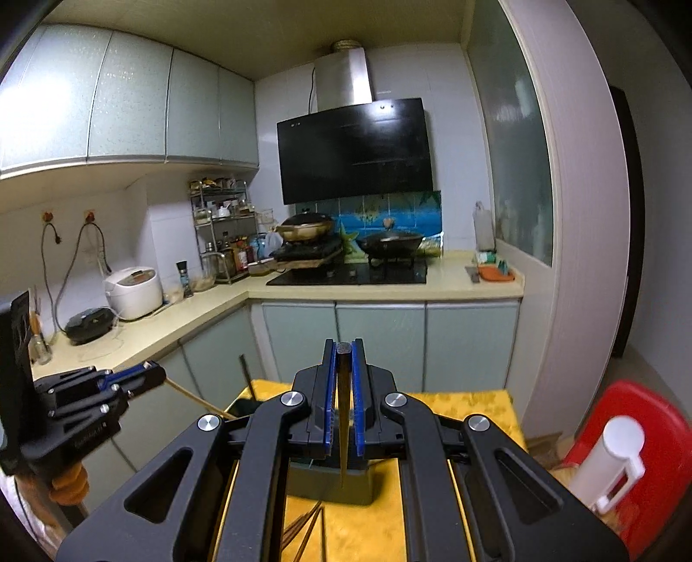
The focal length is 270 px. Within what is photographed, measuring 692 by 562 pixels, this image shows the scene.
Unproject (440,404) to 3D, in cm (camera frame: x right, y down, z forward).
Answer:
(21.3, 26.5, 51.4)

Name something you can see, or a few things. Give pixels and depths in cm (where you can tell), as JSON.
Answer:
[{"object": "white rice cooker", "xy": [132, 292], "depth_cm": 85.9}, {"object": "kitchen counter", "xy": [389, 290], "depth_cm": 100.8}, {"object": "dark chopstick", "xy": [342, 414]}]

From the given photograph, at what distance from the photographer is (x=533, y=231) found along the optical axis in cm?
75.1

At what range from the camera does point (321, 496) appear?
0.313 meters

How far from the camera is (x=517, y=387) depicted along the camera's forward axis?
2.668ft

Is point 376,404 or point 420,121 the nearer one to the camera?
point 376,404

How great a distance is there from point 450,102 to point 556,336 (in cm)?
131.0

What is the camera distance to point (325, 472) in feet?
0.928

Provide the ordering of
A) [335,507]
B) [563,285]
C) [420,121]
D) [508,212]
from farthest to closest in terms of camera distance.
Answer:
[420,121], [508,212], [563,285], [335,507]

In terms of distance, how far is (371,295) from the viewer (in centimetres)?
103.2

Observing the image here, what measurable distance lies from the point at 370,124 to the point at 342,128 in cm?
14.9

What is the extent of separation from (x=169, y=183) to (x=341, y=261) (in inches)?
42.44

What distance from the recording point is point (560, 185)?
493mm

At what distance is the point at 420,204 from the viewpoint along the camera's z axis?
1393 millimetres

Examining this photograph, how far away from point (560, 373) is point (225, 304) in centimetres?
129.7

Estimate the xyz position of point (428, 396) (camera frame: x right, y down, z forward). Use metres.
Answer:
(0.194, 0.257, 0.551)

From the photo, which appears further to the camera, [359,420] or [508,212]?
[508,212]

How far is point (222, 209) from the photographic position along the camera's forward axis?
4.466 feet
